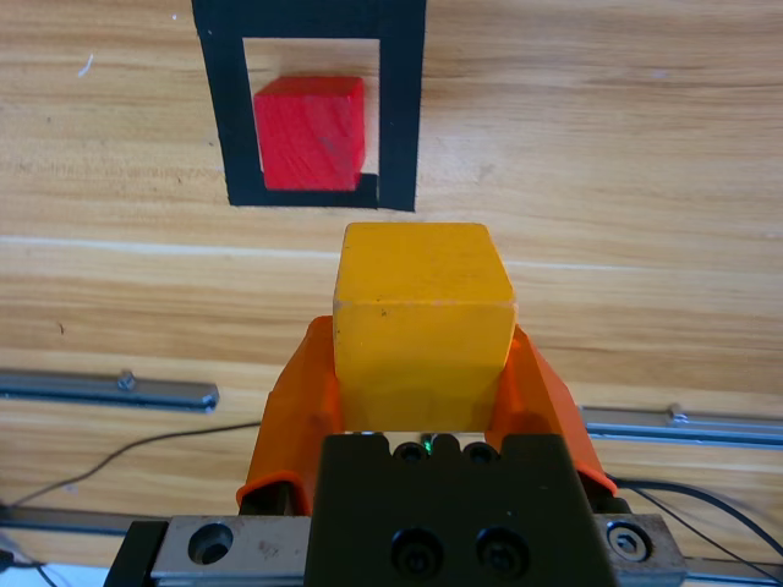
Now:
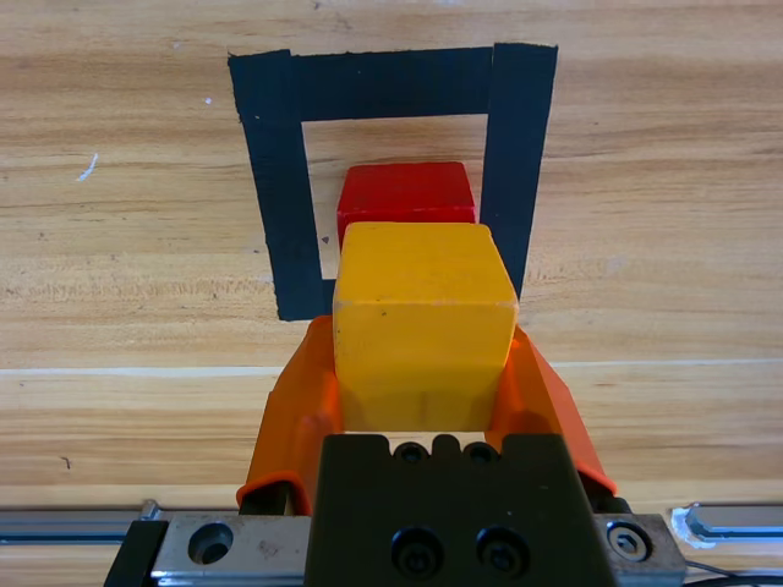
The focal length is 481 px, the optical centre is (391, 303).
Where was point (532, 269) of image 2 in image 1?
[423, 172]
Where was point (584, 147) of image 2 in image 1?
[453, 70]
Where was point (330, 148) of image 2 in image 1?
[264, 60]
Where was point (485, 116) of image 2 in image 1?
[377, 41]
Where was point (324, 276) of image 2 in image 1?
[263, 169]
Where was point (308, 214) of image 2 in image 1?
[250, 114]
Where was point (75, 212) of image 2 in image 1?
[75, 102]
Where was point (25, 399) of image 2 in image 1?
[30, 266]
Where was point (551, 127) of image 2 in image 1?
[427, 52]
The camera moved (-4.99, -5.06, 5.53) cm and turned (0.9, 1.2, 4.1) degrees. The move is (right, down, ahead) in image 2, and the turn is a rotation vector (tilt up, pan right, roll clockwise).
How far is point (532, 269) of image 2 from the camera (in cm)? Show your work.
Match in image 1: (423, 172)
Lens distortion: small
Without the rotation = (423, 172) rotated by (-0.9, -1.2, -4.1) degrees = (404, 179)
Shift in x = 404 - 532 = -128 px
Pixels from centre = 404 - 391 = 13 px
Depth = (focal length * move right - pixels from centre * move ahead) / shift = (481 * (-4.99) - 13 * 5.53) / (-128) = (-2400.19 - 71.89) / (-128) = -2472.08 / (-128) = 19.3 cm
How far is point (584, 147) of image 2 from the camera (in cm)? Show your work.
Match in image 1: (453, 70)
Lens distortion: small
Without the rotation = (453, 70) rotated by (-0.9, -1.2, -4.1) degrees = (426, 76)
Shift in x = 426 - 584 = -158 px
Pixels from centre = 426 - 391 = 35 px
Depth = (focal length * move right - pixels from centre * move ahead) / shift = (481 * (-4.99) - 35 * 5.53) / (-158) = (-2400.19 - 193.55) / (-158) = -2593.74 / (-158) = 16.4 cm
